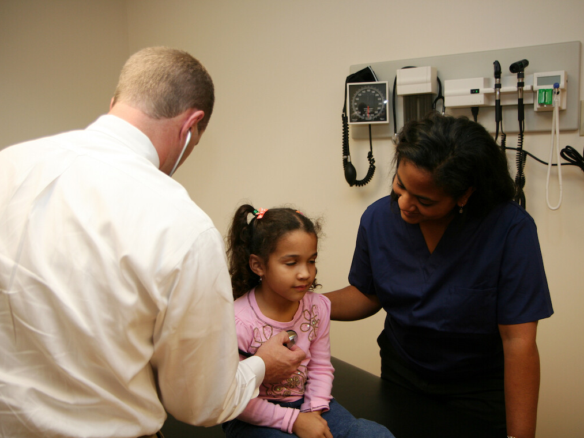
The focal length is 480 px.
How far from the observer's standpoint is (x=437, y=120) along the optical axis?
116 centimetres

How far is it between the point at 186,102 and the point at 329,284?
1442 mm

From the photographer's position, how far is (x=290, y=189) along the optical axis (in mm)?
2274

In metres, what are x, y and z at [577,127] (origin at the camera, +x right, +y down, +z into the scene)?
(0.99, -0.32, 1.63)

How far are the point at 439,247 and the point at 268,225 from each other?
1.51 feet

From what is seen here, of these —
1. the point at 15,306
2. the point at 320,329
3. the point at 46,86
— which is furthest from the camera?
the point at 46,86

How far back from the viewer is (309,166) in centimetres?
220

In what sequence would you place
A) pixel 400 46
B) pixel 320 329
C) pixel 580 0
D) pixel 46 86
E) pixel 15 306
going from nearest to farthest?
pixel 15 306 → pixel 320 329 → pixel 580 0 → pixel 400 46 → pixel 46 86

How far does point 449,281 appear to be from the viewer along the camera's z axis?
4.06ft

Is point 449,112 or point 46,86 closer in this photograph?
point 449,112

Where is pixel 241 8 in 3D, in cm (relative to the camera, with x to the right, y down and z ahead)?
(-24, -101, 231)

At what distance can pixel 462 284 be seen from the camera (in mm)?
1215

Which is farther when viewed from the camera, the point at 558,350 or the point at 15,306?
the point at 558,350

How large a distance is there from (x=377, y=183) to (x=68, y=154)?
1433mm

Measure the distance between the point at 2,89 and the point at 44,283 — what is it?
173 centimetres

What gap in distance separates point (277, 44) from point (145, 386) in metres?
1.78

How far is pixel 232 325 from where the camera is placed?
877 millimetres

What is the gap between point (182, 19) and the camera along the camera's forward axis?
2.50m

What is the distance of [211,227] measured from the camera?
0.81 metres

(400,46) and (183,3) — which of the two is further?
(183,3)

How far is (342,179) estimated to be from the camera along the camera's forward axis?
6.96 feet

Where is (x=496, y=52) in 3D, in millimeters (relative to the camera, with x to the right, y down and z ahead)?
(738, -601, 1712)

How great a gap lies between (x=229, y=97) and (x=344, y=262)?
1.01 metres
